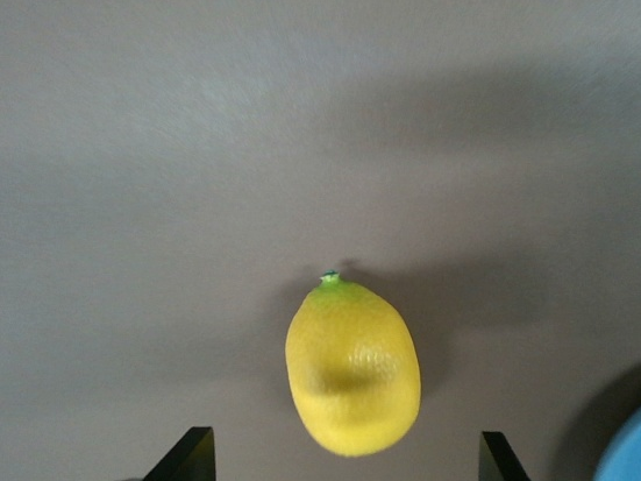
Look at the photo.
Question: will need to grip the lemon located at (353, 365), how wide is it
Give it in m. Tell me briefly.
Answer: The real width of the lemon located at (353, 365) is roughly 0.058 m.

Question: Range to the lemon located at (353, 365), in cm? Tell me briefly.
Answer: The lemon located at (353, 365) appears at a camera distance of 19.2 cm.

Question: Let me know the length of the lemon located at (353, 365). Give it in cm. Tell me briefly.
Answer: At full length, the lemon located at (353, 365) measures close to 8.6 cm.

